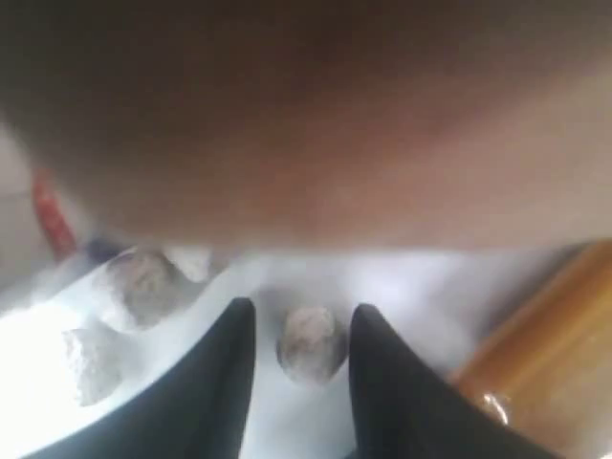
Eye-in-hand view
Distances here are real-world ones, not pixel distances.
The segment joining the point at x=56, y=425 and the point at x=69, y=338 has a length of 1 inch.
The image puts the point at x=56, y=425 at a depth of 5 inches.
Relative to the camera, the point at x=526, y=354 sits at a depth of 4 inches.
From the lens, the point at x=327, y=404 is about 5 inches away.
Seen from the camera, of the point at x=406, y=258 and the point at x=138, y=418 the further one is the point at x=406, y=258.
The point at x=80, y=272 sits 5 inches from the camera.
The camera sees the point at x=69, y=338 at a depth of 5 inches.
